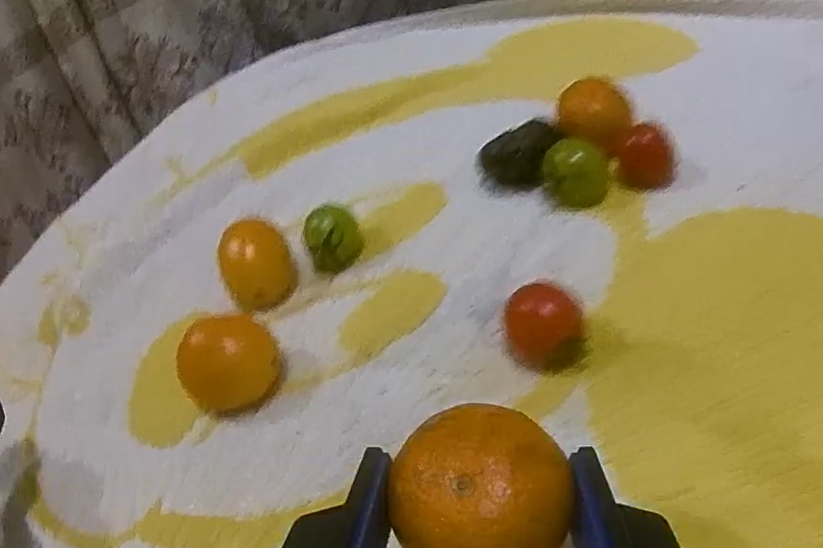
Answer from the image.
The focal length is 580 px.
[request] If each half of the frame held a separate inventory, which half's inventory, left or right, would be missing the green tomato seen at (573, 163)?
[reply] Left.
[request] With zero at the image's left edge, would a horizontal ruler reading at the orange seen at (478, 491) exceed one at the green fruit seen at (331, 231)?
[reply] Yes.
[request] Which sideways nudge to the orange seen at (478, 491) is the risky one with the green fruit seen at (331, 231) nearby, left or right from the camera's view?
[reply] Left.
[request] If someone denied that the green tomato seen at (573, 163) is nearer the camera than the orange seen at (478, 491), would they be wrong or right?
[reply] Right.
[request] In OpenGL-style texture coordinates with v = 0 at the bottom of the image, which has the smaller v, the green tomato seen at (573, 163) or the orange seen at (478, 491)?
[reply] The orange.
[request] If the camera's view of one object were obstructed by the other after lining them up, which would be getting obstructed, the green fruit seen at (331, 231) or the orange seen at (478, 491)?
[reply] The green fruit.
